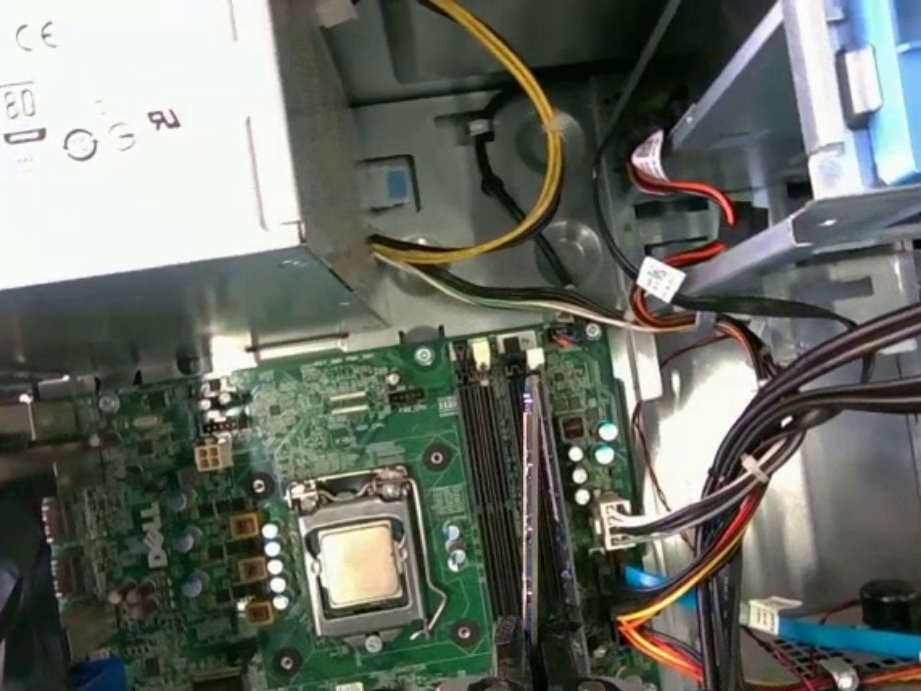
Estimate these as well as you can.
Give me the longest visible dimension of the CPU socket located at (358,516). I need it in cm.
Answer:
approximately 6.7 centimeters
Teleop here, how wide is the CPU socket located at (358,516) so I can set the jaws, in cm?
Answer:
approximately 4.6 centimeters
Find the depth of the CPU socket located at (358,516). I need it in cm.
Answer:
approximately 26.3 centimeters
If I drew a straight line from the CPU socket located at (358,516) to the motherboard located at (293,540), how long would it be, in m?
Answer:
approximately 0.030 meters
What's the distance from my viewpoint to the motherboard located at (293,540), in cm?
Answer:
approximately 26.5 centimeters
